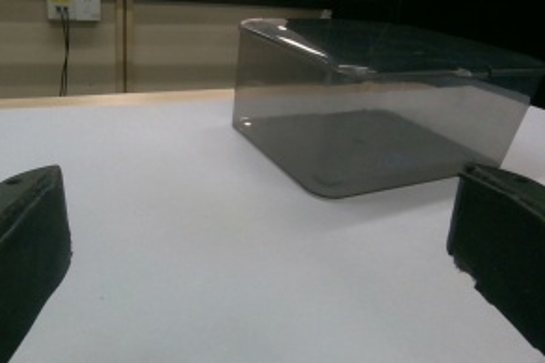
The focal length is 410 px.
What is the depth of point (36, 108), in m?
0.41
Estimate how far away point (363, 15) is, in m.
1.47
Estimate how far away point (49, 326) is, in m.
0.18
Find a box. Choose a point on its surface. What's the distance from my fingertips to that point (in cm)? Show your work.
Where the fingertips would meet: pixel (252, 181), depth: about 11.4 cm
Box: pixel (380, 103), depth: about 27.5 cm
Ahead = object depth - fingertip depth = 27.5 - 11.4 = 16.1 cm
Right of the fingertips: about 10.1 cm
Down from the fingertips: about -4.3 cm
Total distance = sqrt(ahead^2 + right^2 + down^2) = sqrt(16.1^2 + 10.1^2 + (-4.3)^2) = 19.5 cm
